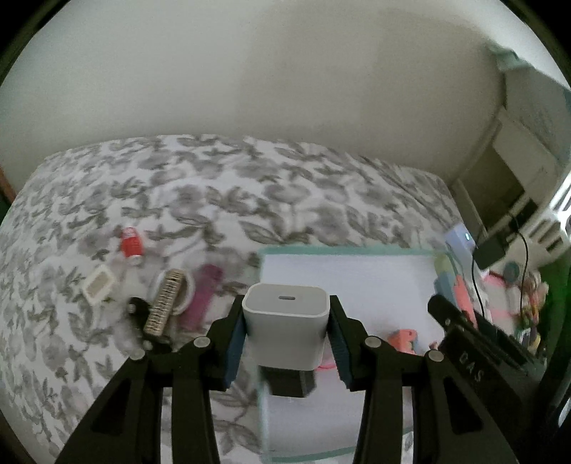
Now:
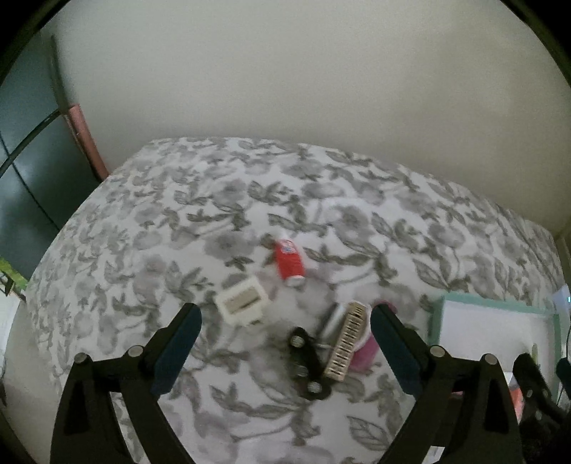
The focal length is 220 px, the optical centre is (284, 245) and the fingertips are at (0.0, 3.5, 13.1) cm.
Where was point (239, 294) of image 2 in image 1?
[94, 279]
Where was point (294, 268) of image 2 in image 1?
[132, 250]
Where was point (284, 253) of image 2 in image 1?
[126, 239]
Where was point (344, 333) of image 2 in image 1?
[161, 296]
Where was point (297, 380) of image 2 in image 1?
[141, 342]
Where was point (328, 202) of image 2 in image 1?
[169, 185]
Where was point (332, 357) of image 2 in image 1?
[150, 316]
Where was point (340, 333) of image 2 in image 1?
[158, 296]
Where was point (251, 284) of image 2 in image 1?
[101, 270]
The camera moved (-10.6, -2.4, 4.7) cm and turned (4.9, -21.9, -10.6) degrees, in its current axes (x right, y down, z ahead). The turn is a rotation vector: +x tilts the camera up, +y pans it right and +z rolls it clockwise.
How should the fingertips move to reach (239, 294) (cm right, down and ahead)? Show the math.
Same point in image 1: (94, 279)
Lens distortion: too large to triangulate
Estimated depth ≈ 22.0 cm
Right of the camera ≈ -4.7 cm
Down from the camera ≈ 5.0 cm
Offset = (right, down, depth) - fingertips = (-4.7, 5.0, 22.0) - (0.0, 3.5, 13.1) = (-4.7, 1.5, 8.9) cm
If I closed now, would that point be between the fingertips? no
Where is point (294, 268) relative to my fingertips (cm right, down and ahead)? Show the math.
Same point in image 1: (132, 250)
Lens distortion: too large to triangulate
Estimated depth ≈ 24.2 cm
Right of the camera = (x - centre x) * depth / focal length = (294 - 284) * 24.2 / 220 = 1.1 cm
Down from the camera = (y - centre y) * depth / focal length = (268 - 245) * 24.2 / 220 = 2.5 cm
Offset = (right, down, depth) - fingertips = (1.1, 2.5, 24.2) - (0.0, 3.5, 13.1) = (1.1, -1.0, 11.1) cm
If I closed now, would that point be between the fingertips? no
